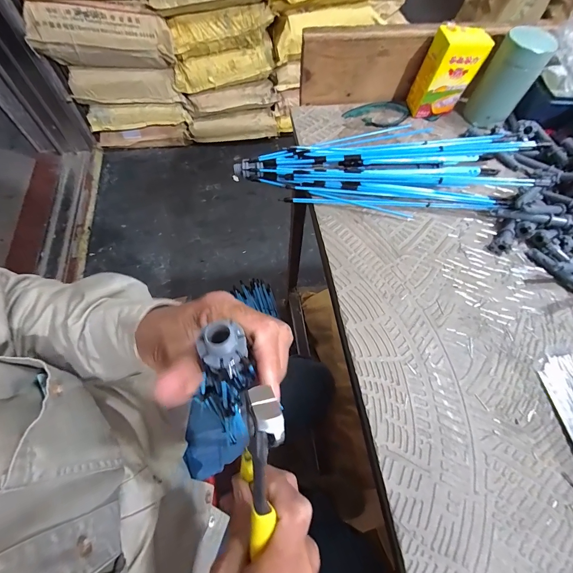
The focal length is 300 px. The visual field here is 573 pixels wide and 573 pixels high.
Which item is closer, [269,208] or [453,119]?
[453,119]

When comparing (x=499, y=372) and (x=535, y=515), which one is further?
(x=499, y=372)

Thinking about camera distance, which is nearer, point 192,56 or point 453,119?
point 453,119

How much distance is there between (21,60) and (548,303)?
1666mm

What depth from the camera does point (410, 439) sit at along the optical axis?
0.927ft

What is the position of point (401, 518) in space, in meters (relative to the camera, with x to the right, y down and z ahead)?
(0.096, 0.193, 0.254)

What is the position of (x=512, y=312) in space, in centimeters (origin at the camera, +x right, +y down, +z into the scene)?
(25.5, 3.0, 34.4)

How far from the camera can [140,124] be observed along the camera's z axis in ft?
4.289

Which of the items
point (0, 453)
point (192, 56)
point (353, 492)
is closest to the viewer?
point (0, 453)

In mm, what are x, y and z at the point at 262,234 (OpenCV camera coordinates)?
(-101, -220, 1277)

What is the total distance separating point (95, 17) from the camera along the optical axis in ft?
3.314

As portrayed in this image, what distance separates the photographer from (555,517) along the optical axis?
260 mm

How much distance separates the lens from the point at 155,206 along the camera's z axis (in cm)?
131.4

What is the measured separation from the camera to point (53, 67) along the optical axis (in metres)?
1.121

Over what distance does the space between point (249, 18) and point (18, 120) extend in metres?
1.034

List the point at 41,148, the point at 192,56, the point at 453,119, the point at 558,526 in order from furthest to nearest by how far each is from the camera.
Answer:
the point at 41,148 → the point at 192,56 → the point at 453,119 → the point at 558,526

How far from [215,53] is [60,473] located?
1434 mm

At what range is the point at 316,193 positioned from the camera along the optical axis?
39.2 cm

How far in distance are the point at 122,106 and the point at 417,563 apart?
1.581 m

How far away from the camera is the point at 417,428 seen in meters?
0.287

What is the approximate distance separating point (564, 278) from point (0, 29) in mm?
1643

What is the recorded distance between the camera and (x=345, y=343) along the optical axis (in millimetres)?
323

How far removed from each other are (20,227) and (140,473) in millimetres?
1337
